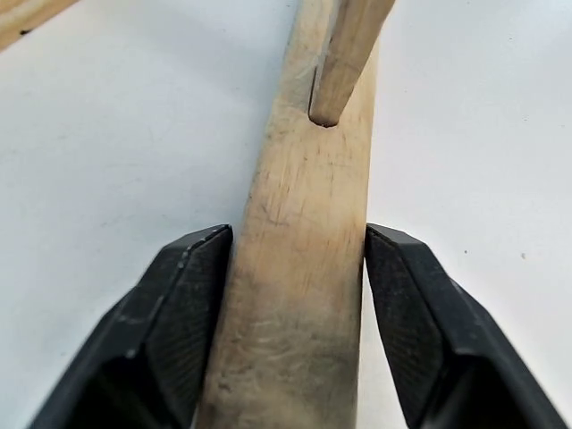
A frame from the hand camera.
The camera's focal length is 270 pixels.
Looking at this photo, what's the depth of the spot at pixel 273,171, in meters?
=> Depth: 0.094 meters.
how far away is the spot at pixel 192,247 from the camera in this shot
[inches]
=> 2.8 inches, roughly.
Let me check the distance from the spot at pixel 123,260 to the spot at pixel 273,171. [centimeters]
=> My estimate is 5.6 centimeters.
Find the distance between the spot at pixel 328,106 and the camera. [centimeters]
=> I'd estimate 9.5 centimeters.
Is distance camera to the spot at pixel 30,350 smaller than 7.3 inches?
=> yes
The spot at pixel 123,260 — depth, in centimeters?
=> The camera is 8.6 centimeters from the spot at pixel 123,260.
